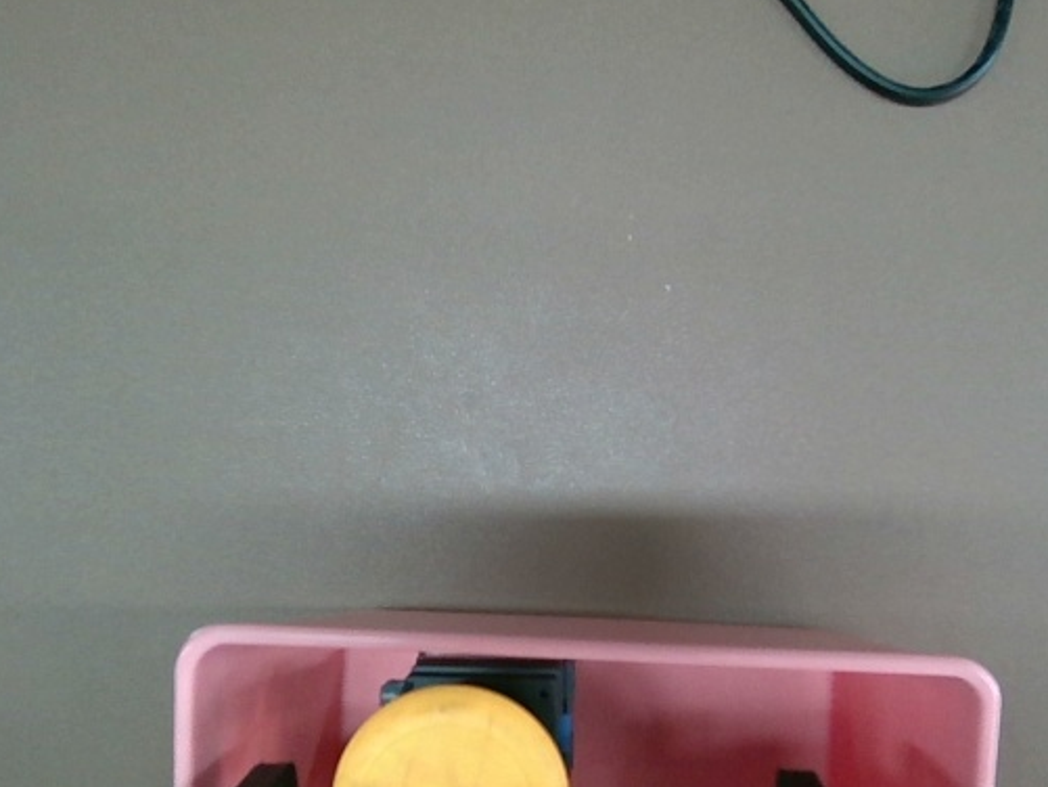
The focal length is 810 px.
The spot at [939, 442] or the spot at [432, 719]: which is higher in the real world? The spot at [432, 719]
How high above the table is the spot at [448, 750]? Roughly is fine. Approximately 8 centimetres
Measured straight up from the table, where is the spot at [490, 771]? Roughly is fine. Approximately 8 centimetres
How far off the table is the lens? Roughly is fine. Approximately 21 centimetres
